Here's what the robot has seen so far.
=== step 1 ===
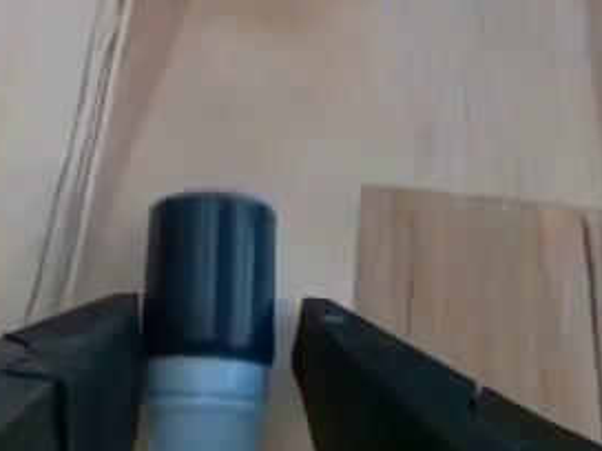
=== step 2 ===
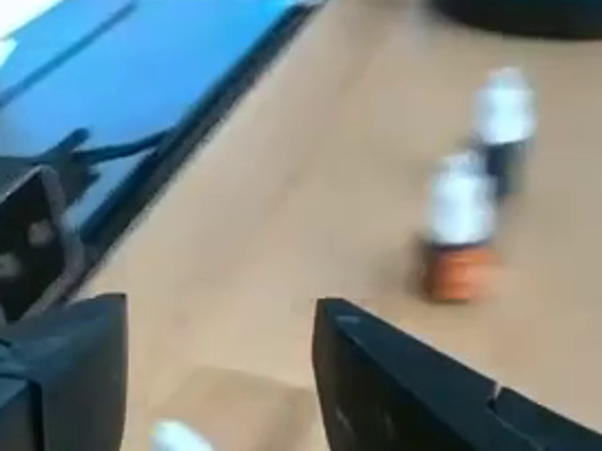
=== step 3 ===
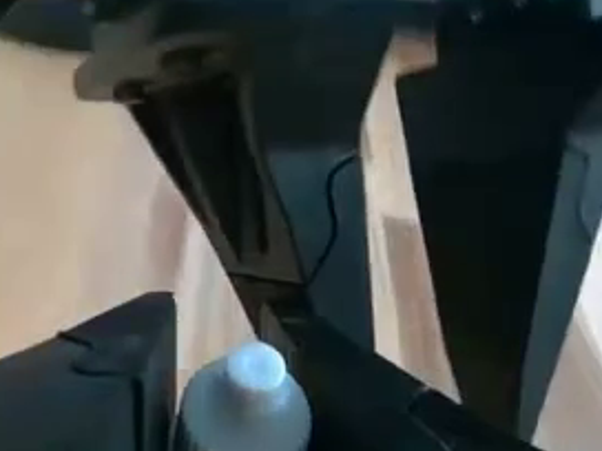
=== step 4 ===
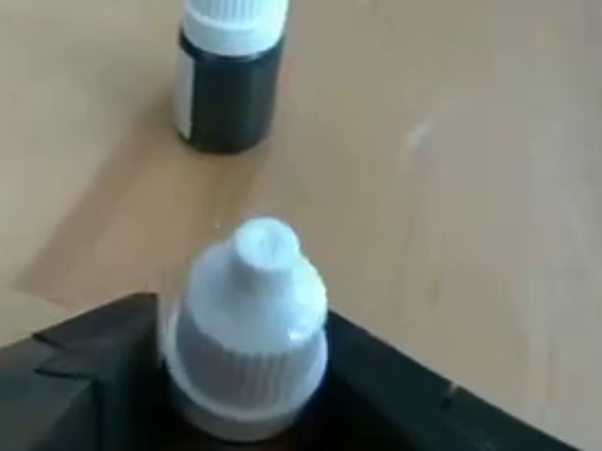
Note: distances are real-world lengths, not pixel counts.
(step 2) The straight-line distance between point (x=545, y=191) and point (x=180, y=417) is 18.0 cm.
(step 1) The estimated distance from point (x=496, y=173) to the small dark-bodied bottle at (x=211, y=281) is 5.2 cm.
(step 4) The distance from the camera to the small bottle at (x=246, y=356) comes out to 7.5 cm.
